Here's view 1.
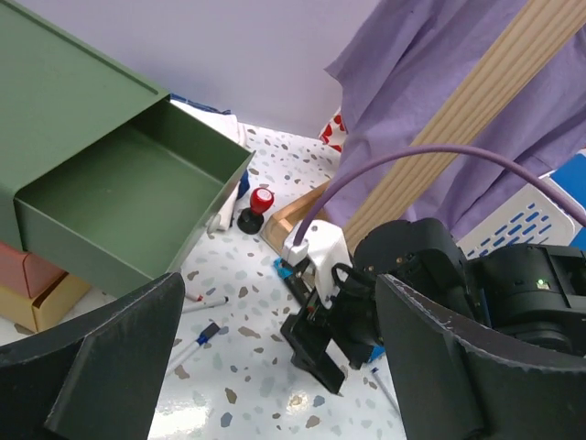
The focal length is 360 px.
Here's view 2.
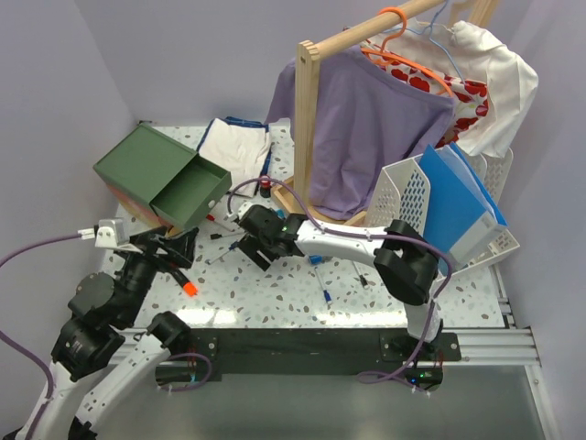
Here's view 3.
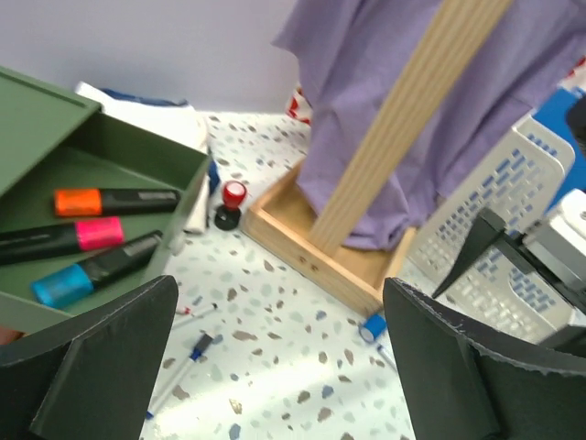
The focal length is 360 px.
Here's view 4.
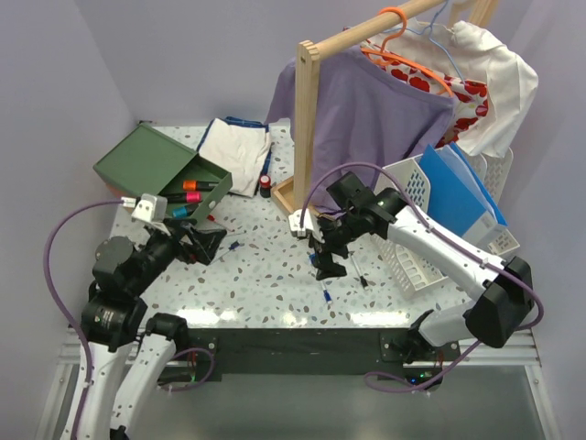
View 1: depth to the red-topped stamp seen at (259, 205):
541mm.
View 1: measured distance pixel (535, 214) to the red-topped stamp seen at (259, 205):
388mm.
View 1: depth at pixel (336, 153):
861mm.
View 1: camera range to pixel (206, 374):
415mm.
